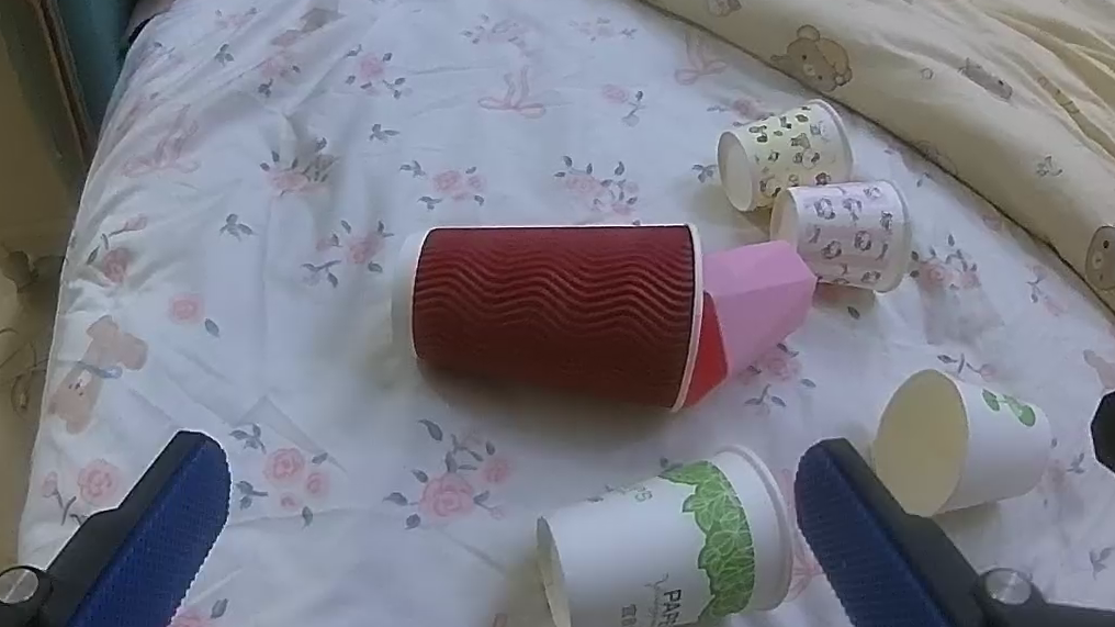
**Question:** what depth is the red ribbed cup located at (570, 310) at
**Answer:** From the viewpoint of this photo, the red ribbed cup located at (570, 310) is 27.5 centimetres away.

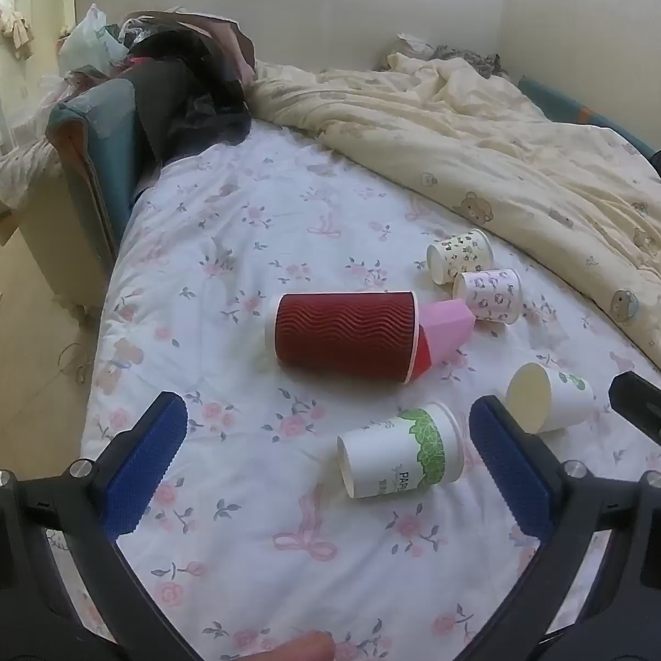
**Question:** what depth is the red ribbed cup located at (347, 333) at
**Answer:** From the viewpoint of this photo, the red ribbed cup located at (347, 333) is 27.8 centimetres away.

